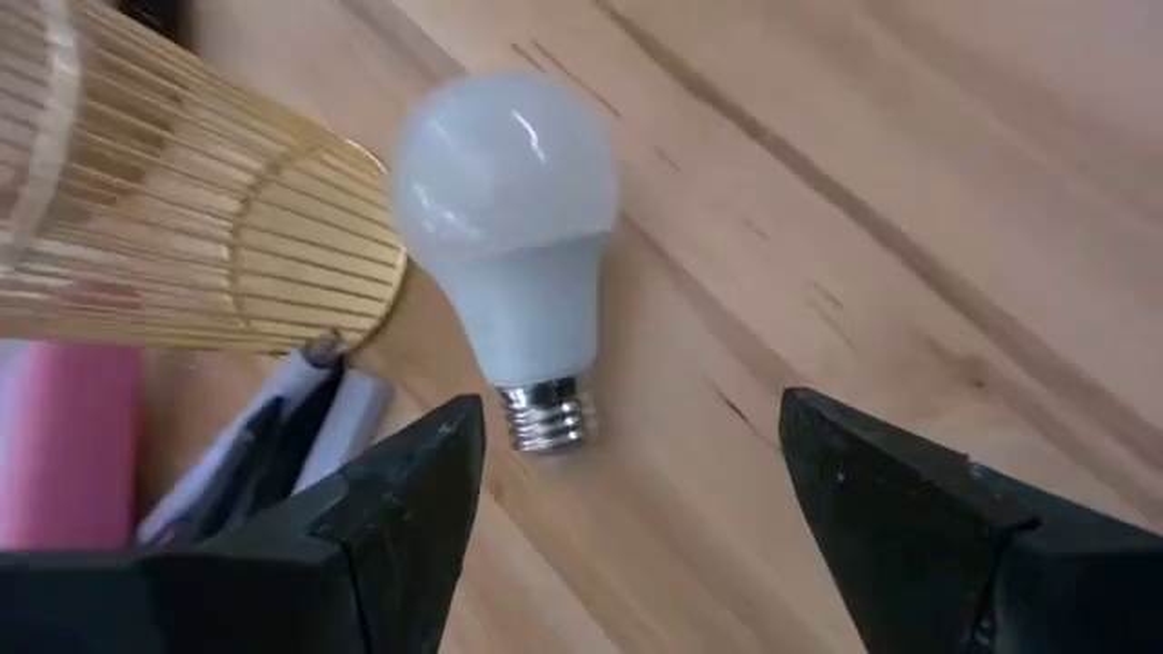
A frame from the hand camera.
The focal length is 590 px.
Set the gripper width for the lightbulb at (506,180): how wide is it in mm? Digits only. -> 45
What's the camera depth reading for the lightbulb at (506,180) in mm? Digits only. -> 132
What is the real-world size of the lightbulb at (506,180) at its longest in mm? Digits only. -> 81
